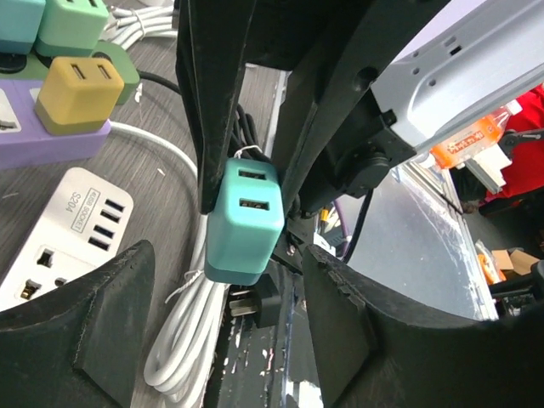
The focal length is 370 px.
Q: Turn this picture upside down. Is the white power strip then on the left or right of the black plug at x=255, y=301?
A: right
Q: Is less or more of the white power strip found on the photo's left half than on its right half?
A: more
